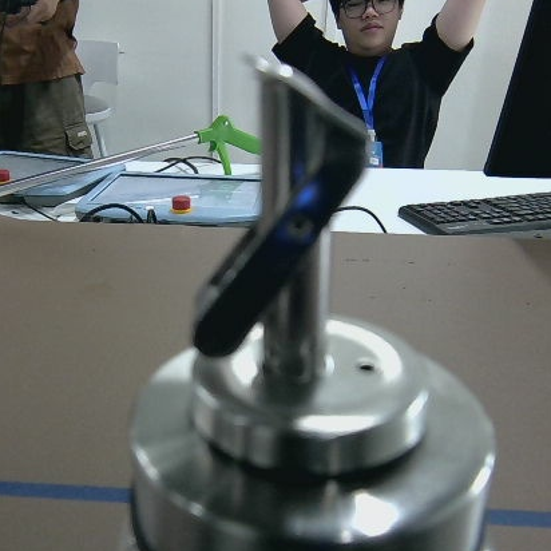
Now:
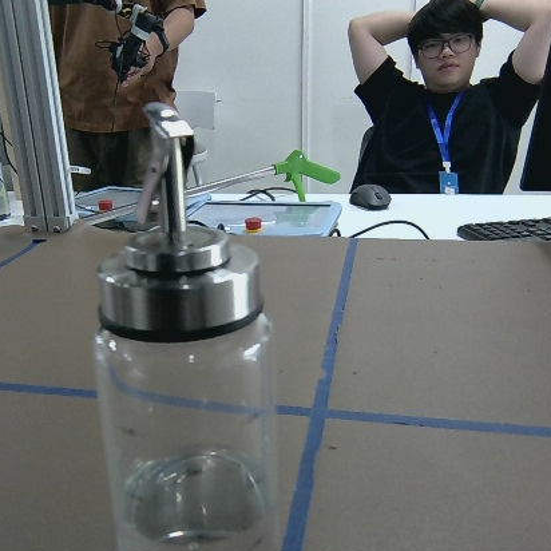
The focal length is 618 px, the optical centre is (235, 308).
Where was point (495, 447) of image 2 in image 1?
out of view
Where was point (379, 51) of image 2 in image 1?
[298, 8]
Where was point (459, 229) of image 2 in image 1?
[400, 210]
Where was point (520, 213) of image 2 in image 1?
[460, 192]
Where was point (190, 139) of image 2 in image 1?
moved
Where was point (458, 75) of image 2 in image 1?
[381, 38]
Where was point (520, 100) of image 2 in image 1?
[444, 67]
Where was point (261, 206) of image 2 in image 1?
[184, 180]
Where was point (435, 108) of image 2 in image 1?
[358, 73]
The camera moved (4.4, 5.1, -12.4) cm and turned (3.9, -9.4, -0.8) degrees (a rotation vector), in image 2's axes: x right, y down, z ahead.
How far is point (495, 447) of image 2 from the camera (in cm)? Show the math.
Same point in image 1: out of view, so can't triangulate
Depth ≈ 36.9 cm
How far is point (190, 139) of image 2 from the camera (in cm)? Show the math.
Same point in image 1: it moved, so can't triangulate
Depth ≈ 18.3 cm
